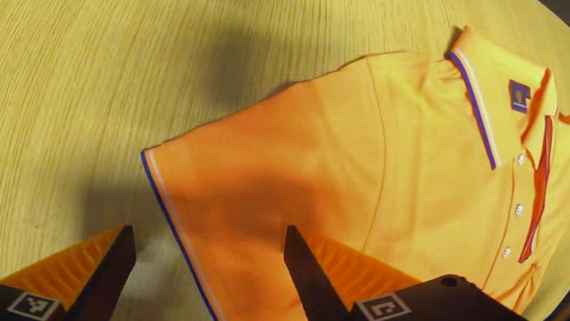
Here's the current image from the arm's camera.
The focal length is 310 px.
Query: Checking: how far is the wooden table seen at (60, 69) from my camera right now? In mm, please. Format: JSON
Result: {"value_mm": 147}
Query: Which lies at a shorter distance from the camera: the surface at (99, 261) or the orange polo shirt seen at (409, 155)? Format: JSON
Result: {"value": "surface at (99, 261)"}
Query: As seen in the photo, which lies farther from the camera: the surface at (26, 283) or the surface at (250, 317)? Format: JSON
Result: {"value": "surface at (250, 317)"}
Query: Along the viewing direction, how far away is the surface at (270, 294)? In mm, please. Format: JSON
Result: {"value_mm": 166}
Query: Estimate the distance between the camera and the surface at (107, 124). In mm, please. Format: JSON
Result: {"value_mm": 153}
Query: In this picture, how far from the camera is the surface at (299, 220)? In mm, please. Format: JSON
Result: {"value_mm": 174}
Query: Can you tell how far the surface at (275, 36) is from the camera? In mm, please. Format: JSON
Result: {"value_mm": 183}
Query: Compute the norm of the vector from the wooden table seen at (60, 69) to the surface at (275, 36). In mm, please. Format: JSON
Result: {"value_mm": 147}
